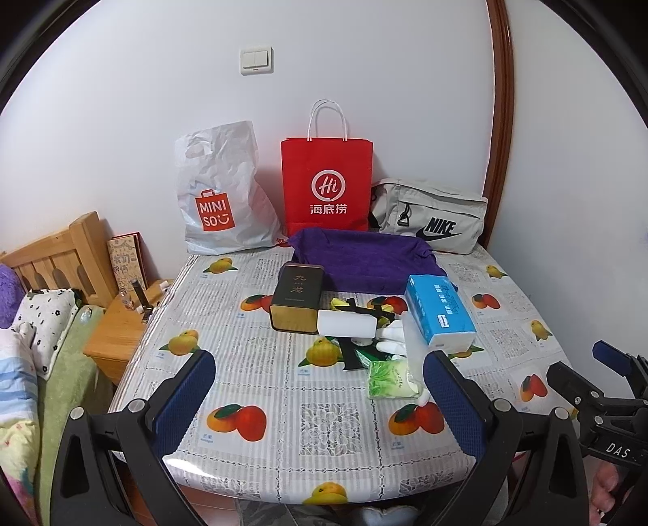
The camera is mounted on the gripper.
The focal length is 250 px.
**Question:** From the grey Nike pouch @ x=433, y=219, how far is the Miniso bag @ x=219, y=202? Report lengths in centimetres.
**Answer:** about 54.5 cm

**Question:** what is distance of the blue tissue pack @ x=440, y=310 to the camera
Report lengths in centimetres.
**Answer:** about 38.4 cm

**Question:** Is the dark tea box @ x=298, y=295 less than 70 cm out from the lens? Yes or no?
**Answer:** yes

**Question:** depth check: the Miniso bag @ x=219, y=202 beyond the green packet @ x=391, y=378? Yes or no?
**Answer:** yes

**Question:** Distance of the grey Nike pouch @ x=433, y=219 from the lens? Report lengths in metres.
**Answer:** about 0.611 m

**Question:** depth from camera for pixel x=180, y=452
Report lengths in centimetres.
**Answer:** about 23.3 cm

